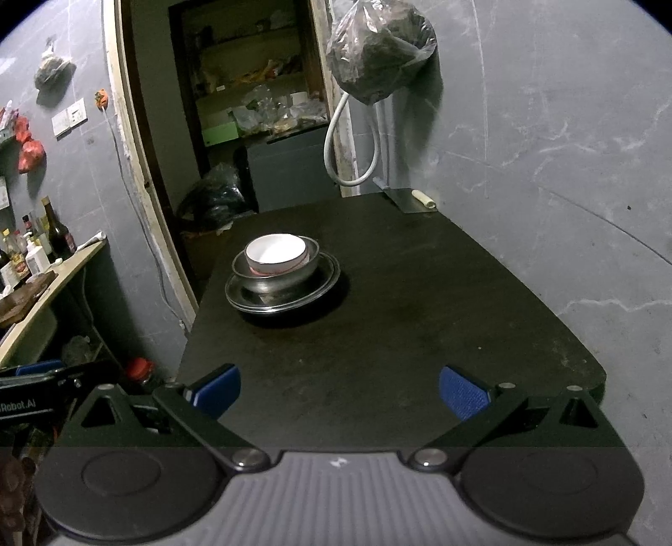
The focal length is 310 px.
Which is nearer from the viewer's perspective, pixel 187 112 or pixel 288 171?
pixel 288 171

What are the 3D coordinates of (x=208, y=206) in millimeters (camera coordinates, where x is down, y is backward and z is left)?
(-557, -1858, 872)

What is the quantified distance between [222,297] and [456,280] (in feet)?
1.181

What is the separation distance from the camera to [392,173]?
0.942 meters

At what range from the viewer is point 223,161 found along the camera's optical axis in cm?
201.9

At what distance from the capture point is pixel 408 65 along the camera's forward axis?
472 millimetres

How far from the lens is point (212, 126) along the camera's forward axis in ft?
6.245

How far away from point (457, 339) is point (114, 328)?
143.4 centimetres

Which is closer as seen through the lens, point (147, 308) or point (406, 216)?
point (406, 216)

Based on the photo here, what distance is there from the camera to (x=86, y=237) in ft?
3.055

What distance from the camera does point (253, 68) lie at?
1726mm

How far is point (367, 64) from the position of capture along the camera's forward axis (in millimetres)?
495

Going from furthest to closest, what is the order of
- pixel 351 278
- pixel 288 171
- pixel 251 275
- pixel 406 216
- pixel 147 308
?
pixel 288 171
pixel 147 308
pixel 406 216
pixel 351 278
pixel 251 275

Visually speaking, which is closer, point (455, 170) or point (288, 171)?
point (455, 170)

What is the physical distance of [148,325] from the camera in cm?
119.6

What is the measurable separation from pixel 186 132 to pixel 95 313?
57.67 inches

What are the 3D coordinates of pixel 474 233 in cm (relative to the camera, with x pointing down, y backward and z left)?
(-10.7, -53.2, -24.6)

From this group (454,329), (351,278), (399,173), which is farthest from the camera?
(399,173)

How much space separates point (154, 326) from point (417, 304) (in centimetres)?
124.0

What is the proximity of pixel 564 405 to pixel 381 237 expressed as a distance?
0.533 meters

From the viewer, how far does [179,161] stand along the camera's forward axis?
185.3 cm

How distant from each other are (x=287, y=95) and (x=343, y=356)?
2199 mm

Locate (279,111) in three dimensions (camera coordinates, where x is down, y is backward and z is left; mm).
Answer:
(-1304, -1955, 444)
